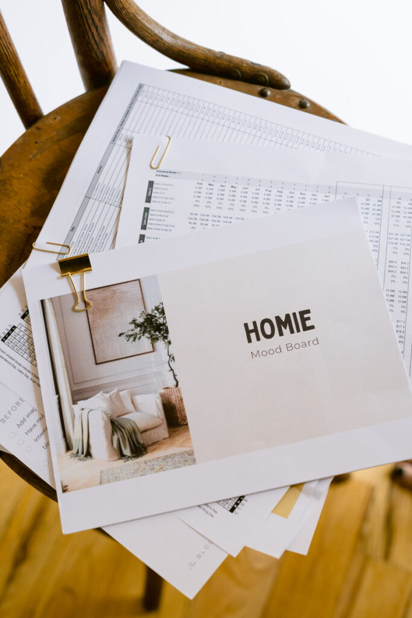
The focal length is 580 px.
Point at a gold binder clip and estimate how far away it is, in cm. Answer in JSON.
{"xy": [76, 269], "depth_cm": 47.7}
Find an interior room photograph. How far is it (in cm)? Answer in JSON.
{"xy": [114, 385], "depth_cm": 46.1}
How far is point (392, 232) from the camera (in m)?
0.500
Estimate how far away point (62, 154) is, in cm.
52.9
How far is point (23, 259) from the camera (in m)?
0.501
